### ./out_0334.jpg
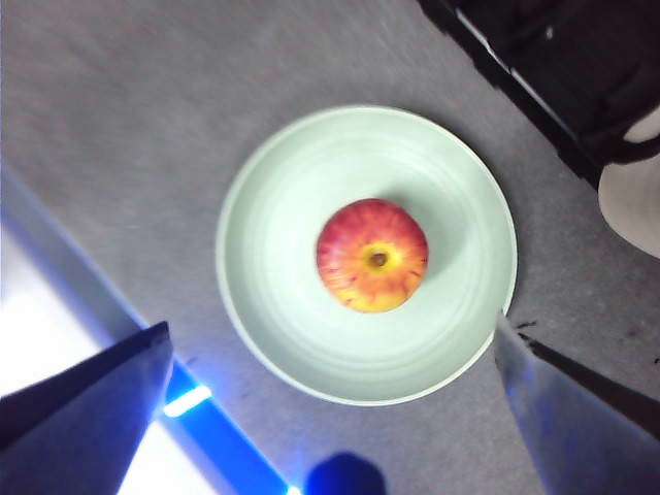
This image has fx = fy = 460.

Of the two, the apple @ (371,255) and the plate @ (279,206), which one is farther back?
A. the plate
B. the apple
A
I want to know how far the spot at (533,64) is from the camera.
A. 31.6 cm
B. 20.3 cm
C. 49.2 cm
A
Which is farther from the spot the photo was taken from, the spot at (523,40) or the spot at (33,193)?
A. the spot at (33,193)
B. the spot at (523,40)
A
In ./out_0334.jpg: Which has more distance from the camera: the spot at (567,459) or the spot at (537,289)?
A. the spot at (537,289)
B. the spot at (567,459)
A
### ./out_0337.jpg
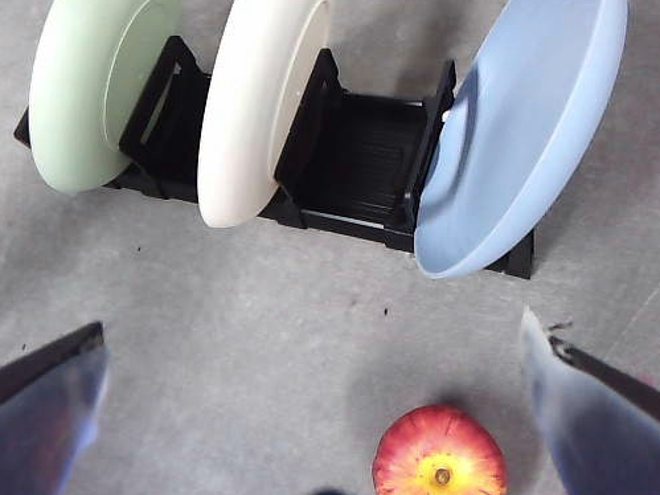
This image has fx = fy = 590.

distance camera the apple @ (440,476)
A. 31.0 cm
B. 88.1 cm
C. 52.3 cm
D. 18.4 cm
A
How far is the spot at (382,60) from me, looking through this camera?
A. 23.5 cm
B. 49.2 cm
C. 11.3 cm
B
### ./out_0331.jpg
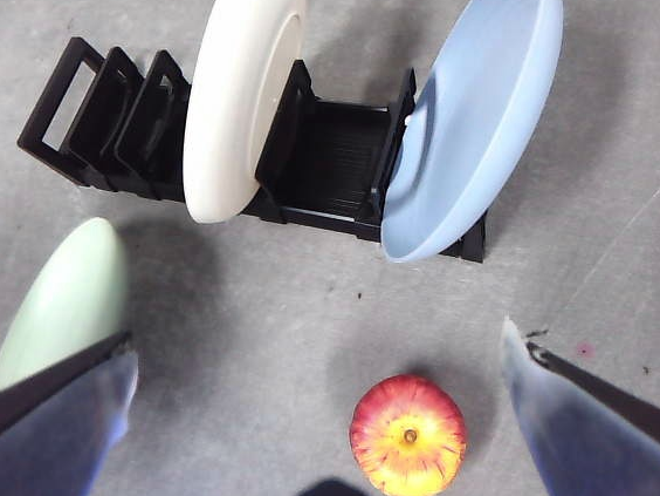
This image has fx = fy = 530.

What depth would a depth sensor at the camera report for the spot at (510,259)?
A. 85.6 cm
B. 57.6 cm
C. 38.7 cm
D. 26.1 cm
C
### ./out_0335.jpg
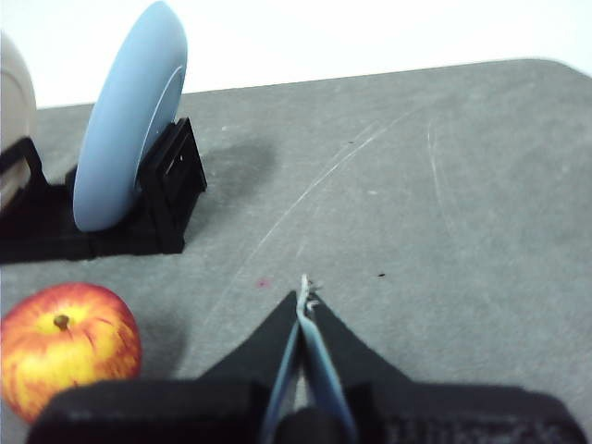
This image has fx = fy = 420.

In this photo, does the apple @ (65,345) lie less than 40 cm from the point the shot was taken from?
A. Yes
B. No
A
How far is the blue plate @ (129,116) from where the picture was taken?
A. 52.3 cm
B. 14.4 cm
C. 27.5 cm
C
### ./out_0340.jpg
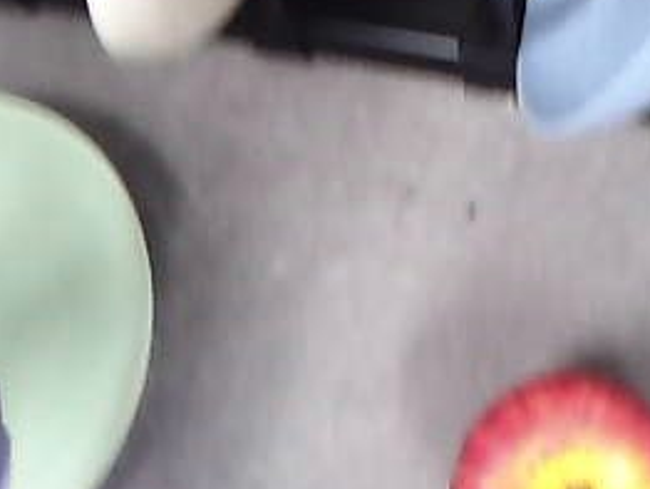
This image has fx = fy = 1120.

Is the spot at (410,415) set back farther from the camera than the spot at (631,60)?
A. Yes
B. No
A
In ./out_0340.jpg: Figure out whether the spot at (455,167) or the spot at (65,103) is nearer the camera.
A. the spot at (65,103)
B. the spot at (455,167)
B
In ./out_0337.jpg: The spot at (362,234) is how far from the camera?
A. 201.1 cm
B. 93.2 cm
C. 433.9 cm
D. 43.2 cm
D
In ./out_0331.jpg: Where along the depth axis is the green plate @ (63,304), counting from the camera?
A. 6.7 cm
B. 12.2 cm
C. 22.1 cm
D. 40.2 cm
D
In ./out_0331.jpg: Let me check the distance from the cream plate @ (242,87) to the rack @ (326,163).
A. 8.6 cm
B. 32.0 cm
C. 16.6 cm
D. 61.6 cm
C
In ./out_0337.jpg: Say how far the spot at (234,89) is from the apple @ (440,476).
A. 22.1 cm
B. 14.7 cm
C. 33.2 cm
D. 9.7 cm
A
